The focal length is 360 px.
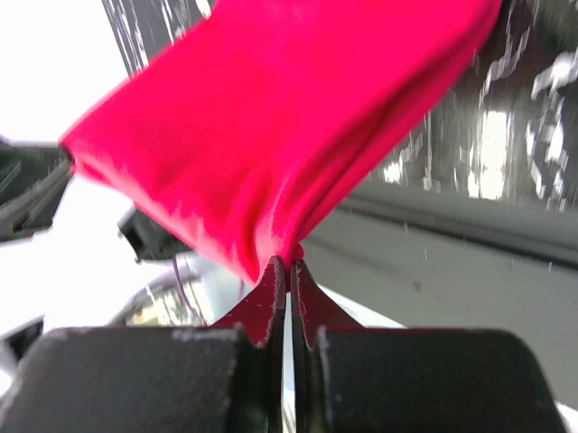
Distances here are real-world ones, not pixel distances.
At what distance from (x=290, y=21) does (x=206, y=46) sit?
0.063 meters

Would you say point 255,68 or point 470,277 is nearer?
point 255,68

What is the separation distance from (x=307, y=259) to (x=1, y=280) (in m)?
0.565

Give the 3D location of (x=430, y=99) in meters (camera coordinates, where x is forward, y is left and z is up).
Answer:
(0.190, -0.074, 0.065)

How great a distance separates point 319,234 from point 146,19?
402mm

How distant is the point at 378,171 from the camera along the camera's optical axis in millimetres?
309

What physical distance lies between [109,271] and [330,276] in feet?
1.786

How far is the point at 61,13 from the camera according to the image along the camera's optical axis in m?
0.597

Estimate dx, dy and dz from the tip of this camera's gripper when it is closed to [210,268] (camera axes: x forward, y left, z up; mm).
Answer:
(603, 172, -83)

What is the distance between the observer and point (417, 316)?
341mm

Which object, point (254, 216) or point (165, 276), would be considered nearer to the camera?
point (254, 216)

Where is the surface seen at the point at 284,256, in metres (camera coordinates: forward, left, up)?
(0.141, 0.003, -0.014)

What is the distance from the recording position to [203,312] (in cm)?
93.8

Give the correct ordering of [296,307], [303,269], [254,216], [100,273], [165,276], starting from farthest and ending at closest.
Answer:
1. [165,276]
2. [100,273]
3. [254,216]
4. [303,269]
5. [296,307]

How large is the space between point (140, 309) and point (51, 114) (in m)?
0.436

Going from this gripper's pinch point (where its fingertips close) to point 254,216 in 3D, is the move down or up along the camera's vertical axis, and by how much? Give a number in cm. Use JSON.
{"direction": "up", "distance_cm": 2.2}

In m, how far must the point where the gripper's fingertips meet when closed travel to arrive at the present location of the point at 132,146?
0.128

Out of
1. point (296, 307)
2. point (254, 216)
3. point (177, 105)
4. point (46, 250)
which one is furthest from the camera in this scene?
point (46, 250)

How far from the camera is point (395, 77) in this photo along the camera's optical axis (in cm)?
17.5

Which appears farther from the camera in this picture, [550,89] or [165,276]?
[165,276]

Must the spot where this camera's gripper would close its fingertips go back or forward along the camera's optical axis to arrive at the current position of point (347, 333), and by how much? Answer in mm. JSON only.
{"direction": "back", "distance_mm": 115}

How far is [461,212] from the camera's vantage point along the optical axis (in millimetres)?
266

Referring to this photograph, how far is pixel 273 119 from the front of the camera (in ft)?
0.673

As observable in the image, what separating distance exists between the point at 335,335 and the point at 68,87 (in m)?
0.762

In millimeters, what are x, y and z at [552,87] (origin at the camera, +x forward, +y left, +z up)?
(193, -143, 74)

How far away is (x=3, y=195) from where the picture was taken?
22.1cm

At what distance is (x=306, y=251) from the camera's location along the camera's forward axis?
441mm
